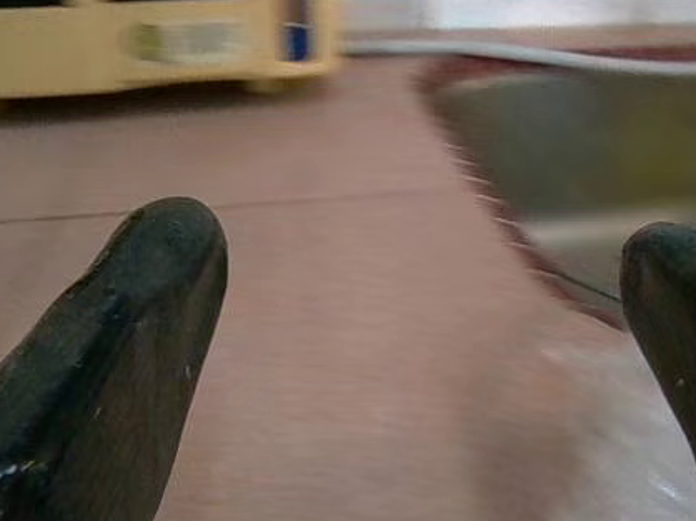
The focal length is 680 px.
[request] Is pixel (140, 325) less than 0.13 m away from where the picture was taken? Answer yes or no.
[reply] yes
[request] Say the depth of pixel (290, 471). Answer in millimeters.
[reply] 181
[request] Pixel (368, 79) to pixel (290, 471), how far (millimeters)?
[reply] 311
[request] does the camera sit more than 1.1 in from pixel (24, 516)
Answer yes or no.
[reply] yes
